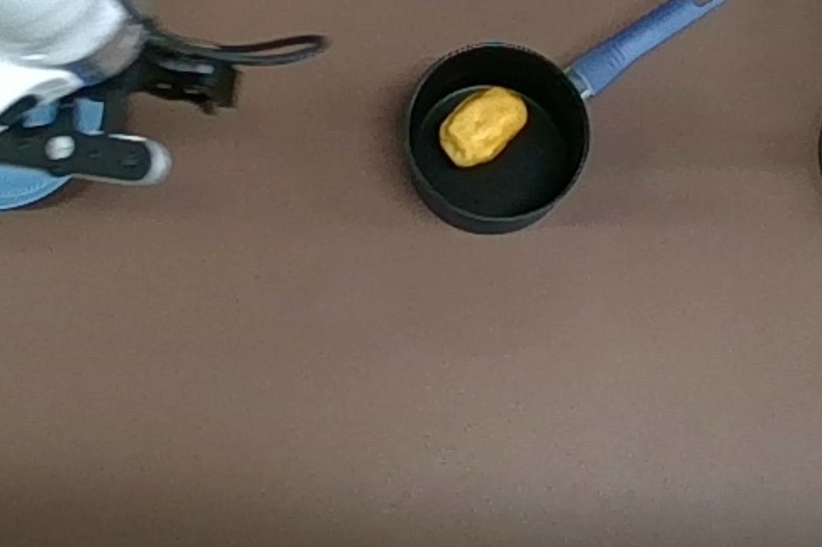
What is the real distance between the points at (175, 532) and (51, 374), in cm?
18.4
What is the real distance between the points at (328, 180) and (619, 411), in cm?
34.7
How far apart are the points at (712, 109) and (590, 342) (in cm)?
26.8
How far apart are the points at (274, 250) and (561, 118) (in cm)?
30.7
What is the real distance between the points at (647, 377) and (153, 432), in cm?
45.7
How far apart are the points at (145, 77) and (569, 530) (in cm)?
57.7
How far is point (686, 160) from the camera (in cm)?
109.6
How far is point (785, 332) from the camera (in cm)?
103.9
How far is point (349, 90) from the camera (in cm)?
112.5
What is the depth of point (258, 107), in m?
1.115
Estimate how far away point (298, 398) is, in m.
1.018
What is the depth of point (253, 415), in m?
1.014
